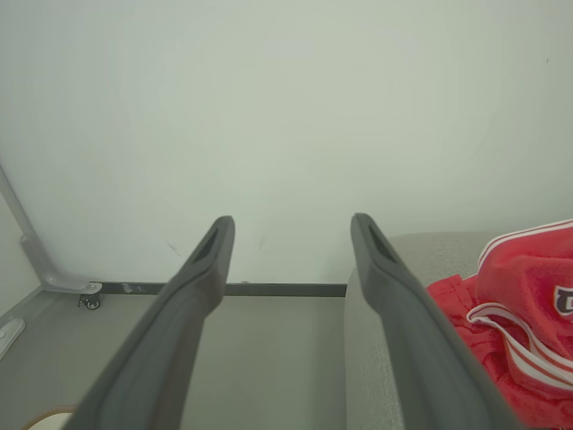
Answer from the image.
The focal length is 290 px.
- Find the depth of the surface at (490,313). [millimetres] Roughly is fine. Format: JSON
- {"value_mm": 222}
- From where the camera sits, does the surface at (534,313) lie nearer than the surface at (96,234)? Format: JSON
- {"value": true}
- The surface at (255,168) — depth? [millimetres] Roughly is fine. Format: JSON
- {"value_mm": 686}
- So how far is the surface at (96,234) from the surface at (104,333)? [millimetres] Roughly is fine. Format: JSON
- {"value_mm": 282}
